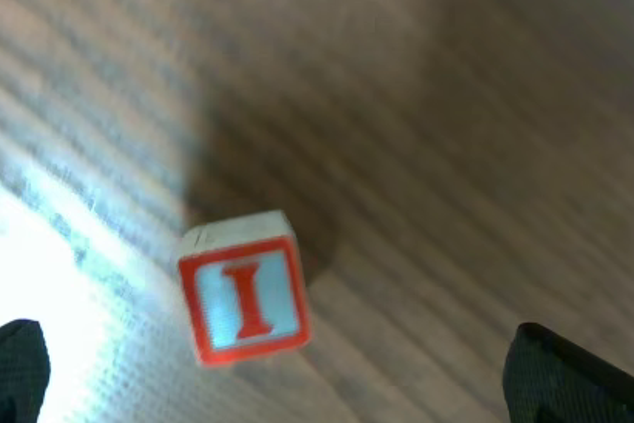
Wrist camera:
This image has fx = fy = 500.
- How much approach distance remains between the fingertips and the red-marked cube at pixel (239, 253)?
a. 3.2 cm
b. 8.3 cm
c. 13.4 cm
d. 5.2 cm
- a. 3.2 cm
